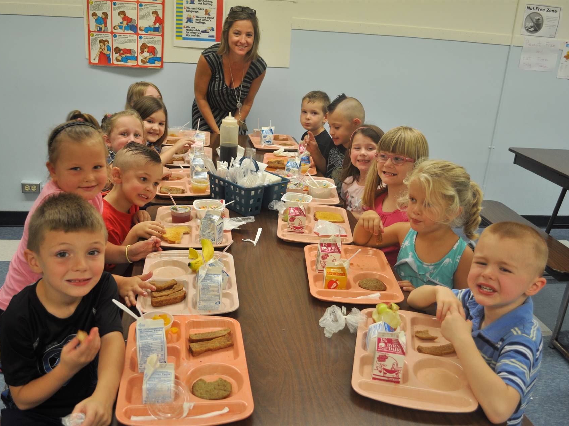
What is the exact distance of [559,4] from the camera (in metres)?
4.37

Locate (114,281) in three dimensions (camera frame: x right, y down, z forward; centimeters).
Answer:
(-49, 20, 135)

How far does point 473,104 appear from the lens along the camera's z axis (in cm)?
461

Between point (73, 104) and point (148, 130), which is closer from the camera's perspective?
point (148, 130)

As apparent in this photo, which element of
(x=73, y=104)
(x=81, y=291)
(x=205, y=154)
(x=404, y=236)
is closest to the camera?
(x=81, y=291)

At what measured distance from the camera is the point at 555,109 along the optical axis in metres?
4.75

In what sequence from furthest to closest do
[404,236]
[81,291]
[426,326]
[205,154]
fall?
[205,154]
[404,236]
[426,326]
[81,291]

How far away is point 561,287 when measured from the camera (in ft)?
12.0

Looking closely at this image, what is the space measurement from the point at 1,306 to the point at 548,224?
4.06m

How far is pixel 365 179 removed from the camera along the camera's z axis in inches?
97.5

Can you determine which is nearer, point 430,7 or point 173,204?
point 173,204

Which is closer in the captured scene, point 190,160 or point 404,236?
point 404,236

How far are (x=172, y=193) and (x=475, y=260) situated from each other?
1.51 metres

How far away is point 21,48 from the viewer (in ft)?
12.4

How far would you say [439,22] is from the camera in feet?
14.1

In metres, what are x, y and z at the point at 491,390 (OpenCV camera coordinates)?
(0.47, 0.41, 1.09)

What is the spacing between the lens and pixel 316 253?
1.80m

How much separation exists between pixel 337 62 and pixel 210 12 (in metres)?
1.19

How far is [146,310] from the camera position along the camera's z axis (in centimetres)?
138

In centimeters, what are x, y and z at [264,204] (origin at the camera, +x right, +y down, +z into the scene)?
(-9, -4, 225)

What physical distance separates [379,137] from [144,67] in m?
2.45

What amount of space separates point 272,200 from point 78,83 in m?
2.63

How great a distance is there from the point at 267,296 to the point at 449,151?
12.3ft
